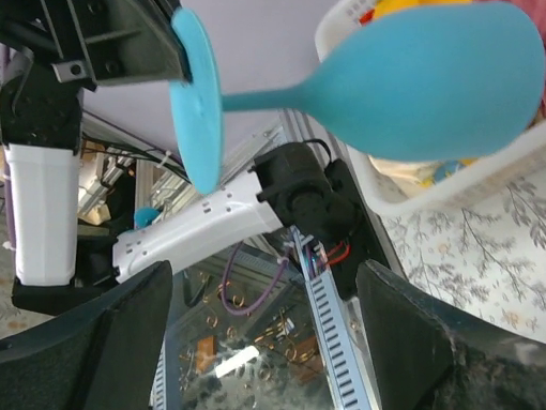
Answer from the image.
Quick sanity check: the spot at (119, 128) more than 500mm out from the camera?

Yes

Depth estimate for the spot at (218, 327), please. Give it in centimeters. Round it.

Its depth is about 66cm.

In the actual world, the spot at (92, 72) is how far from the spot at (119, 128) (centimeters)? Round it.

Around 55cm.

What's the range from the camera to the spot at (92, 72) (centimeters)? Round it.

22cm, roughly.

